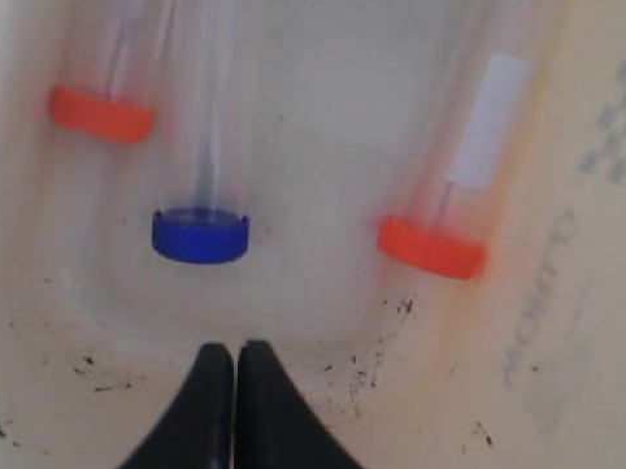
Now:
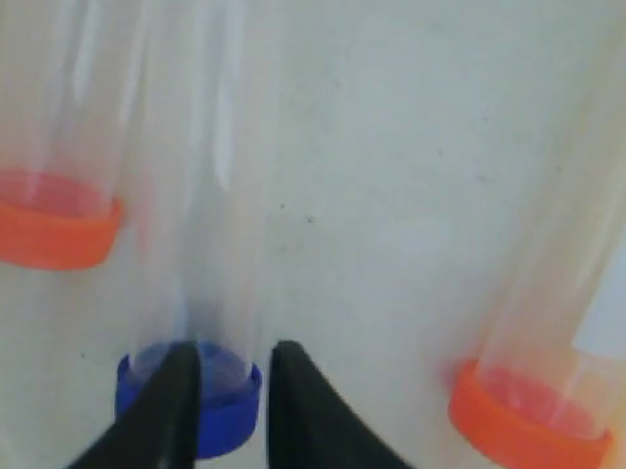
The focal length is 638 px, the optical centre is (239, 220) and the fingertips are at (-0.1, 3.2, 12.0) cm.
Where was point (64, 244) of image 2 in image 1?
[121, 120]
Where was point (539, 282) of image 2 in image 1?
[433, 148]
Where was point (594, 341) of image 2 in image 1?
[466, 177]
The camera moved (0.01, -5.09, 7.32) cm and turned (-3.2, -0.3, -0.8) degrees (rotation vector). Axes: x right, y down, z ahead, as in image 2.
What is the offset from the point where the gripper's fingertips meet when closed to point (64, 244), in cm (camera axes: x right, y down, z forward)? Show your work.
Same point in image 1: (121, 120)
Lens distortion: small
With the camera's turn undone = (121, 120) rotated by (3.2, 0.3, 0.8) degrees = (125, 82)
Shift in y = 82 − 244 = -162 px
Pixels from centre = 82 − 220 = -138 px
Depth = (focal length × move down − pixels from centre × move ahead) / shift = (638 × (-5.09) − (-138) × 7.32) / (-162) = (-3247.42 − (-1010.16)) / (-162) = -2237.26 / (-162) = 13.8 cm
Right of the camera = (x − centre x) × depth / focal length = (64 − 239) × 13.8 / 638 = -3.8 cm
Down from the camera = (y − centre y) × depth / focal length = (244 − 220) × 13.8 / 638 = 0.5 cm
From the fingertips = (right, down, depth) − fingertips = (-3.8, 0.5, 13.8) − (-0.1, 3.2, 12.0) = (-3.7, -2.7, 1.8) cm
Between the fingers? no
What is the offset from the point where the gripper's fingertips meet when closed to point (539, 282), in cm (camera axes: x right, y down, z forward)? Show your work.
Same point in image 1: (433, 148)
Lens distortion: small
With the camera's turn undone = (433, 148) rotated by (3.2, 0.3, 0.8) degrees = (439, 114)
Shift in y = 114 − 282 = -168 px
Pixels from centre = 114 − 220 = -106 px
Depth = (focal length × move down − pixels from centre × move ahead) / shift = (638 × (-5.09) − (-106) × 7.32) / (-168) = (-3247.42 − (-775.92)) / (-168) = -2471.5 / (-168) = 14.7 cm
Right of the camera = (x − centre x) × depth / focal length = (539 − 239) × 14.7 / 638 = 6.9 cm
Down from the camera = (y − centre y) × depth / focal length = (282 − 220) × 14.7 / 638 = 1.4 cm
From the fingertips = (right, down, depth) − fingertips = (6.9, 1.4, 14.7) − (-0.1, 3.2, 12.0) = (7.0, -1.8, 2.7) cm
Between the fingers? no
